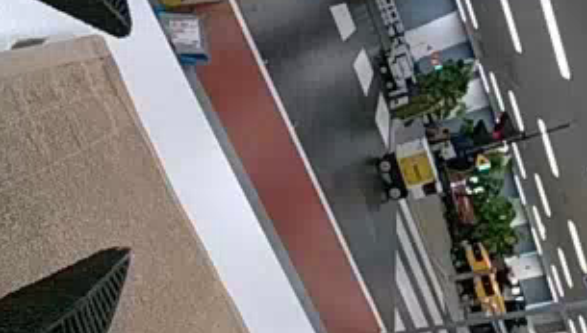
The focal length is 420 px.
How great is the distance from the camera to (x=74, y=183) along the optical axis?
25.6 cm

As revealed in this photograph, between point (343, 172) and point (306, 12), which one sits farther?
point (306, 12)

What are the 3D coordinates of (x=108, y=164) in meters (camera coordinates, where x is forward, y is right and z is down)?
(0.284, -0.125, -0.002)

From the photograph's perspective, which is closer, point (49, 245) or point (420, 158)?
point (49, 245)

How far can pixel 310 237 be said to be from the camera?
2728 mm

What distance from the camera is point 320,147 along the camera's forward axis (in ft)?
11.79

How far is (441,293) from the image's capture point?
672.6 centimetres

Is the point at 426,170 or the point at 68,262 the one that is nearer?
the point at 68,262

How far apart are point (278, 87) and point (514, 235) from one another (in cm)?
828.4

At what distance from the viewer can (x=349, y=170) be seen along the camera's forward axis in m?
4.20

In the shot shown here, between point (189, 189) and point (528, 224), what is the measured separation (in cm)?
1140.2

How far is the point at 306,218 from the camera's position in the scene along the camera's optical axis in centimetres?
279.5

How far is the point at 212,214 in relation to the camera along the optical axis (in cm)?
39.1

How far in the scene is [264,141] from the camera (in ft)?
8.38

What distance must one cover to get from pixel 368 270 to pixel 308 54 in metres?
2.18

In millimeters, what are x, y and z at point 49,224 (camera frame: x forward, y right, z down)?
(235, -137, 32)

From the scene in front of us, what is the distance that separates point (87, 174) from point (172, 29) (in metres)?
1.71
